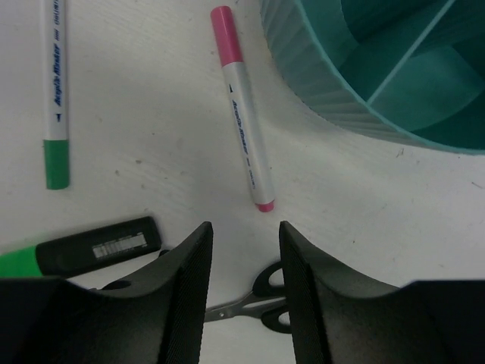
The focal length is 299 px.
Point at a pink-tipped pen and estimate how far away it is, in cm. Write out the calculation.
Location: (244, 131)
Edges: (233, 112), (253, 107)
Size in the image = sqrt((253 - 233)**2 + (112 - 107)**2) = 21 px
True size ~ 1.3 cm
Distance = focal length * true size / size in the image = 299 * 1.3 / 21 = 18.5 cm
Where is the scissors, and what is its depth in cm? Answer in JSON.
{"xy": [258, 300], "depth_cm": 21.2}
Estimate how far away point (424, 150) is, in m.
0.198
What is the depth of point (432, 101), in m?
0.167
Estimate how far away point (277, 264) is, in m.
0.207
